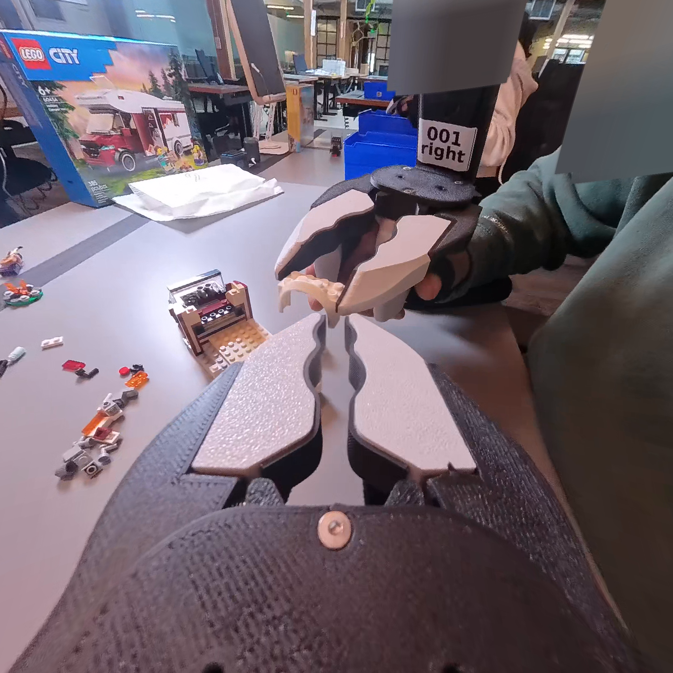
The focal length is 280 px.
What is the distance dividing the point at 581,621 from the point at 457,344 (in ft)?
0.93

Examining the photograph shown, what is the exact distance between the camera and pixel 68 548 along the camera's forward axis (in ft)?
0.54

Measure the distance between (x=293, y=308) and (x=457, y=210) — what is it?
20.8cm

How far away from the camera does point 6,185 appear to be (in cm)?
150.0

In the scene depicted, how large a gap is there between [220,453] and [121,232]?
54.0 centimetres

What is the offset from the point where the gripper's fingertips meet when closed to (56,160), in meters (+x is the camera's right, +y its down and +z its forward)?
(-0.479, -0.292, 0.339)

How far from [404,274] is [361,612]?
0.413 feet

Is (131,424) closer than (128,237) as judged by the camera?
Yes

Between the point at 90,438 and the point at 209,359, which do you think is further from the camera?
the point at 209,359

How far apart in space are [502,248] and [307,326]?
0.28 meters

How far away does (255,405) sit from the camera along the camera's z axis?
0.08 metres

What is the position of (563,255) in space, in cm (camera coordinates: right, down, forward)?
(28.6, -10.3, 35.6)

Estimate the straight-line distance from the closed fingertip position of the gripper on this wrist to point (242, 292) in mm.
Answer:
153

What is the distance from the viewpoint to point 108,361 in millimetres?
266

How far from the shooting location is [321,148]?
1.15m

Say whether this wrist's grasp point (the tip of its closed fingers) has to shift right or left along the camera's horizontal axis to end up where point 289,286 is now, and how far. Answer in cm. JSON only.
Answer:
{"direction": "left", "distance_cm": 2.3}

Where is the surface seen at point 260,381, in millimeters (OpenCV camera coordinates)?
(-23, 14, 87)

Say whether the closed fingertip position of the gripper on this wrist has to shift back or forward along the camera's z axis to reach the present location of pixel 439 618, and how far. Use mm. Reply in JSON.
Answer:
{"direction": "back", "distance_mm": 104}

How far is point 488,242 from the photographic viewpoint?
0.30m

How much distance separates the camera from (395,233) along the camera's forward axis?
0.16 metres

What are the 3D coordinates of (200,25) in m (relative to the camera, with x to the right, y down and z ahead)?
(-1.973, -4.508, 4.092)

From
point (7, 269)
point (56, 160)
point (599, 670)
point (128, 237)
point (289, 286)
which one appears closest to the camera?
point (599, 670)

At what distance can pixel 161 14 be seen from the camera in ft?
12.76

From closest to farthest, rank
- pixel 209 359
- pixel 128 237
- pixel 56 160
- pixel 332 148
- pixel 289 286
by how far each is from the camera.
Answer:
pixel 289 286
pixel 209 359
pixel 128 237
pixel 56 160
pixel 332 148

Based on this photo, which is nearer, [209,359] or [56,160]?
[209,359]

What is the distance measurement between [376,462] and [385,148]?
0.85 metres

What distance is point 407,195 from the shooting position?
183mm
